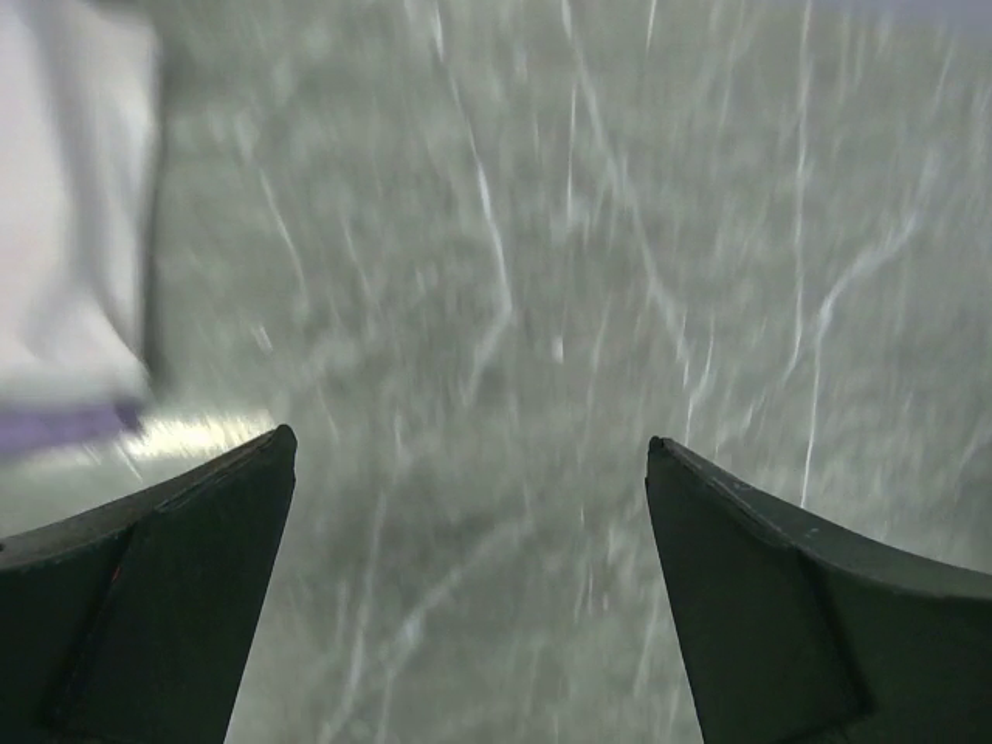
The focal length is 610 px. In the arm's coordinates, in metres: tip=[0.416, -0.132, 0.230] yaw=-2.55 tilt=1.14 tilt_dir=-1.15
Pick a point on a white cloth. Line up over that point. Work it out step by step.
White cloth: at (78, 61)
Spot straight below the gripper: (358, 486)
Offset right in the picture ≈ -0.157 m
Offset up in the picture ≈ 0.203 m
Picture right, in the arm's axes = (cos(yaw), sin(yaw)) = (cos(-2.55), sin(-2.55)) = (-0.830, -0.558)
Picture up, in the arm's axes = (-sin(yaw), cos(yaw)) = (0.558, -0.830)
Move = offset right × picture right + offset up × picture up = -0.157 × (-0.830, -0.558) + 0.203 × (0.558, -0.830) = (0.244, -0.081) m
Target = tip + move = (0.416, -0.132) + (0.244, -0.081) = (0.660, -0.213) m
Length of the move = √(0.244² + (-0.081)²) = 0.257 m
Lined up before the move (within 0.02 m)? 0.257 ≥ 0.02, so no
